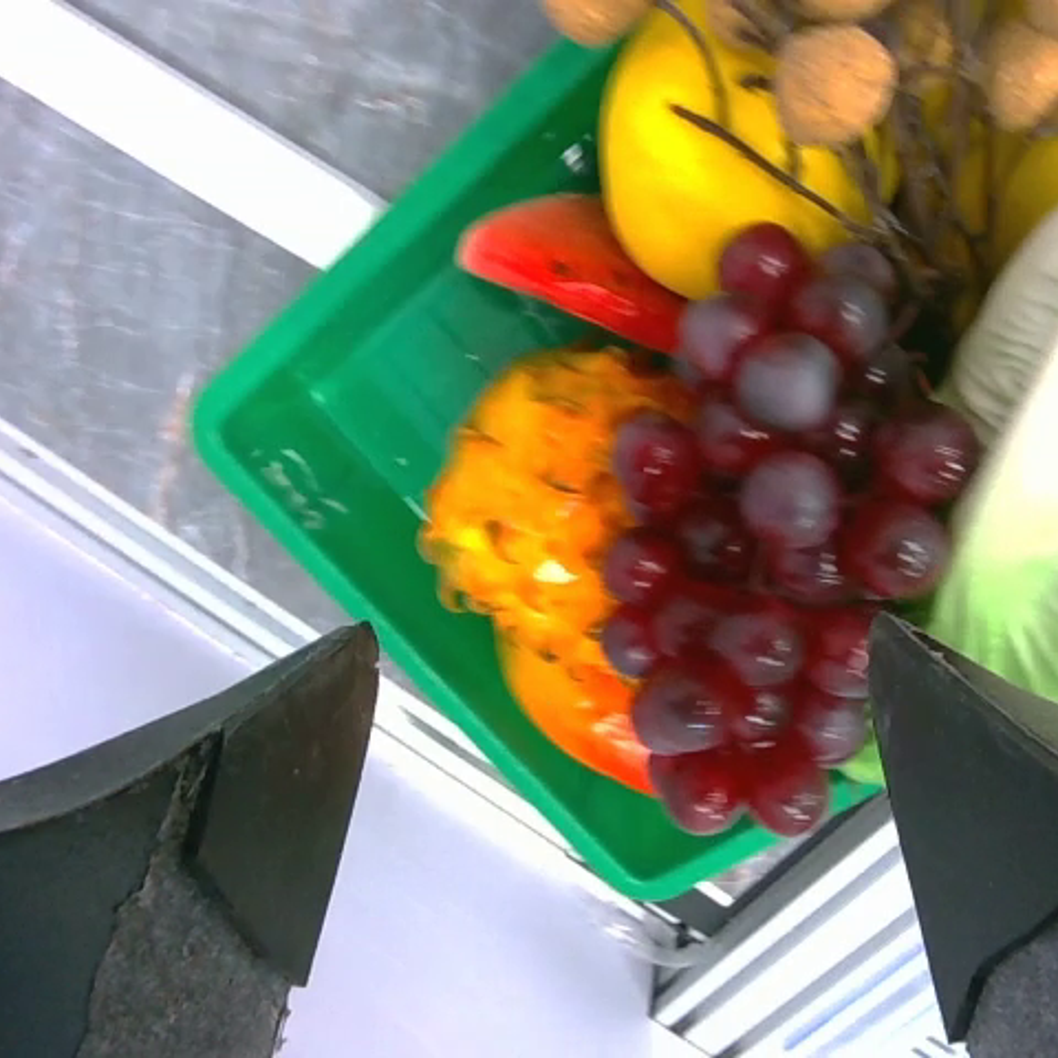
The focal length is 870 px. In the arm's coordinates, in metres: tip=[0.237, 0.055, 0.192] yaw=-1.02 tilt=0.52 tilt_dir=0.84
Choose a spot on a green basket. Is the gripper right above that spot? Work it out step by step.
Green basket: pixel (325, 428)
Going straight down, the gripper lands at: (667, 510)
Offset right in the image ≈ -0.148 m
Offset up in the image ≈ -0.014 m (as if seen from straight overhead; perspective puts the point's pixel above the landing spot)
Image right, in the arm's axes = (cos(yaw), sin(yaw)) = (cos(-1.02), sin(-1.02)) = (0.523, -0.852)
Image up, in the arm's axes = (-sin(yaw), cos(yaw)) = (0.852, 0.523)
Move = offset right × image right + offset up × image up = -0.148 × (0.523, -0.852) + (-0.014) × (0.852, 0.523) = (-0.089, 0.119) m
Goal = tip + move = (0.237, 0.055) + (-0.089, 0.119) = (0.148, 0.174) m
Distance to move = √((-0.089)² + 0.119²) = 0.149 m
Lined up (within 0.02 m)? 0.149 ≥ 0.02, so no
